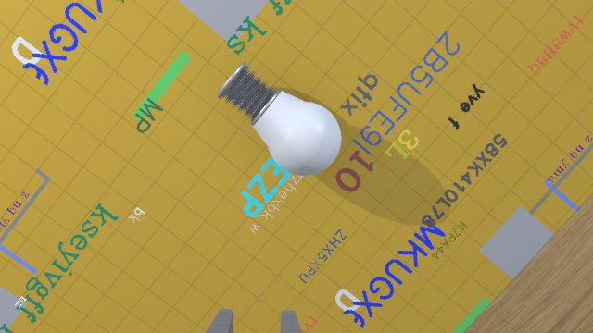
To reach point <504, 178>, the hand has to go right.
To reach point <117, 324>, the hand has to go left.
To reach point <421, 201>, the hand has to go right.
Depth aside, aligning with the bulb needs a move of 0.5 cm to the right and 1.0 cm up.
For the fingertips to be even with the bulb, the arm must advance 14.1 cm.
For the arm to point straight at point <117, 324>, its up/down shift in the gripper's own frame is 12.6 cm down.
